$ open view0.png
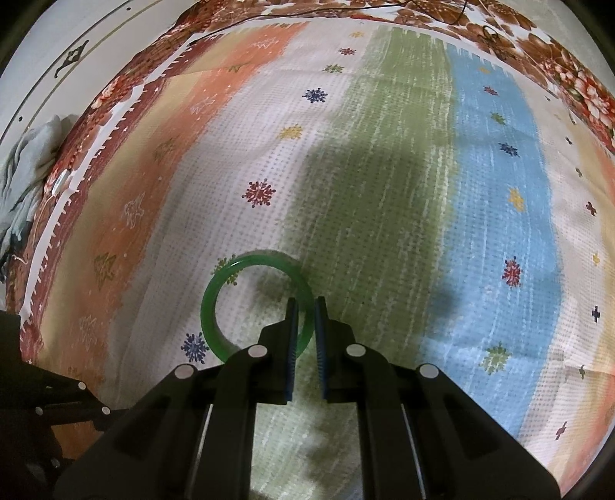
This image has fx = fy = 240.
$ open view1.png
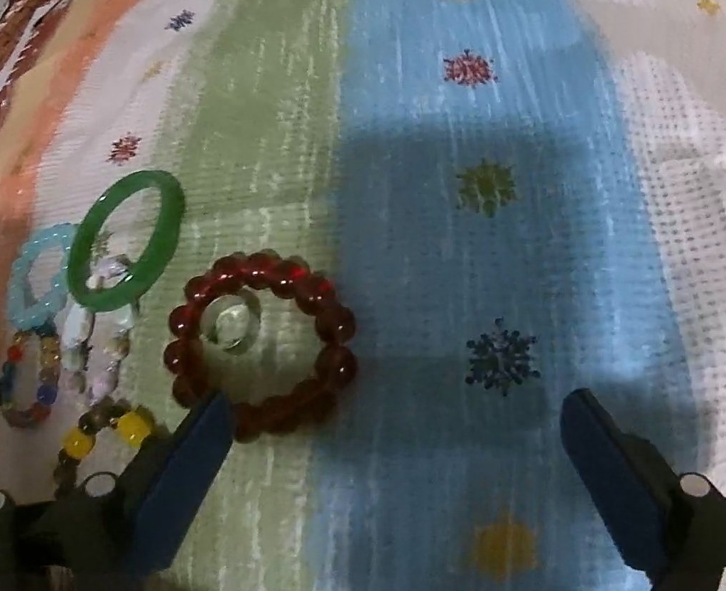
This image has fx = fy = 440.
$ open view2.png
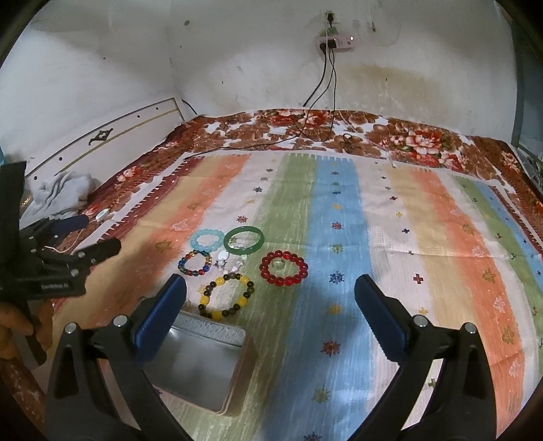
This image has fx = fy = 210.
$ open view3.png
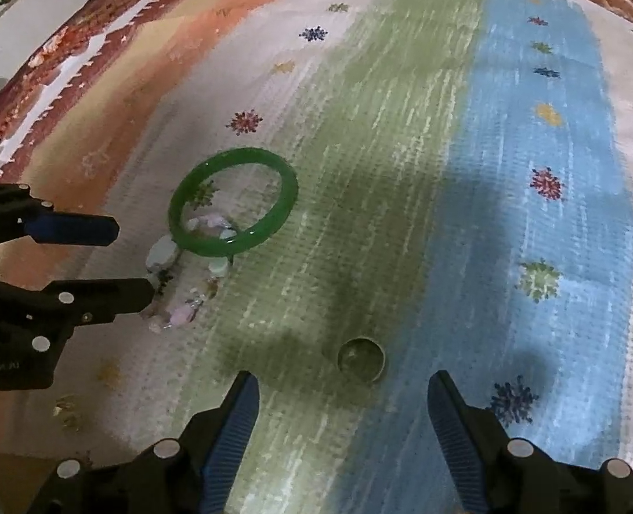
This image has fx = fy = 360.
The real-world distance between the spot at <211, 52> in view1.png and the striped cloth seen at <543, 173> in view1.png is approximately 20.2 cm.
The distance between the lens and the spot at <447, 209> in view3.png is 17.1 cm.
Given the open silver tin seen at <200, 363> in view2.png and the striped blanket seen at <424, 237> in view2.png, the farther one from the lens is the striped blanket.
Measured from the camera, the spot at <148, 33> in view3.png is 34.8 cm away.
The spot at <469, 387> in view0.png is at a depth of 10.2 cm.
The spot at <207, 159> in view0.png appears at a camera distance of 18.3 cm.
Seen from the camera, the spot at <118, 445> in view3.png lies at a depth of 14.6 cm.
